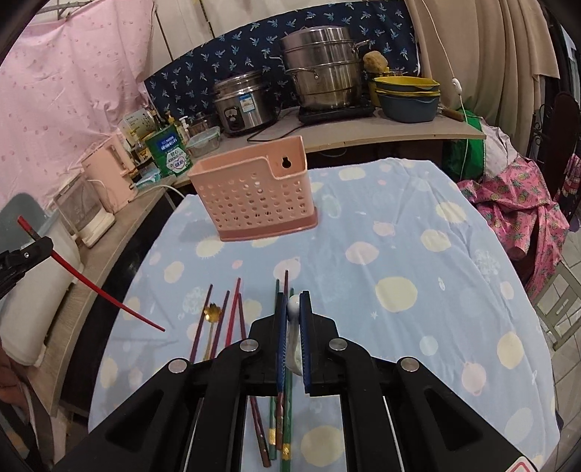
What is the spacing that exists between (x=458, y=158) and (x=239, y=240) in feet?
2.76

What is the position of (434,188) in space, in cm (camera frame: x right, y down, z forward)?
(29.0, -9.9, 39.4)

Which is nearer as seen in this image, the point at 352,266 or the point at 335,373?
the point at 335,373

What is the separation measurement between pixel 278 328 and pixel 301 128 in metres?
0.81

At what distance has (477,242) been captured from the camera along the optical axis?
0.27 meters

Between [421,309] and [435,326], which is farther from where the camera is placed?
[421,309]

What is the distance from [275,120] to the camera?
36.30 inches

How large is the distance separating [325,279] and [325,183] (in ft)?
0.82

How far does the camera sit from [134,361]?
0.26m

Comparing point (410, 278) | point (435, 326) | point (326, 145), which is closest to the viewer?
point (435, 326)

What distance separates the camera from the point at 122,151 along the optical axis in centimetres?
58.8

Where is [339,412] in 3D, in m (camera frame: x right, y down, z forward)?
(0.048, 0.177, 0.179)

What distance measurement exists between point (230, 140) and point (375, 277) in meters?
0.86

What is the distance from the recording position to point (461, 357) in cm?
17.5

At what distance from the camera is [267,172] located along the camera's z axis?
323 mm

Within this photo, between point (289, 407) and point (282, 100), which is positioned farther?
point (282, 100)

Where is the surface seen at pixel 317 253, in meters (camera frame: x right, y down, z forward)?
(0.041, 0.026, 0.346)

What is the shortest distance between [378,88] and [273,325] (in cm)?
81.7

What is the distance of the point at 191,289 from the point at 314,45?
0.78 m

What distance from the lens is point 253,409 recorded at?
7.71 inches

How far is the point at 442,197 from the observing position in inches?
14.54

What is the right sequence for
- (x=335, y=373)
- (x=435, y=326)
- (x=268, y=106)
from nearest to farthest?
1. (x=335, y=373)
2. (x=435, y=326)
3. (x=268, y=106)

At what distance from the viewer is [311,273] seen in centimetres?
32.0
